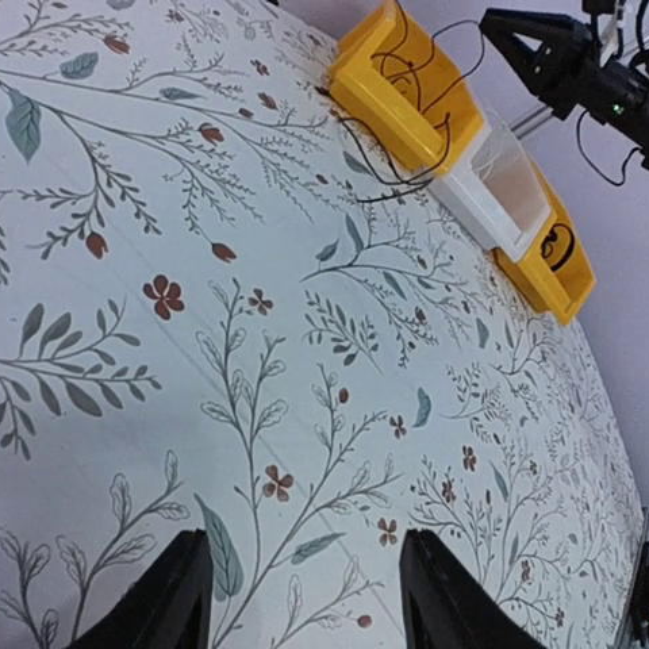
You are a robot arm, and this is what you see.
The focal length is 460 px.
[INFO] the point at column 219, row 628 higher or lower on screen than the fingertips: lower
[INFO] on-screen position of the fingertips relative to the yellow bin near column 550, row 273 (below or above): below
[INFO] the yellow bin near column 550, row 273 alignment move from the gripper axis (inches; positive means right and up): +10, -2
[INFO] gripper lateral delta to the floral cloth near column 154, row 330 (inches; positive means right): -2
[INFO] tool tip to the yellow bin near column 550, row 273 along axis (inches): 14
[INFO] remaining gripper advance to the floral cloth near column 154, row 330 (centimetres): 7
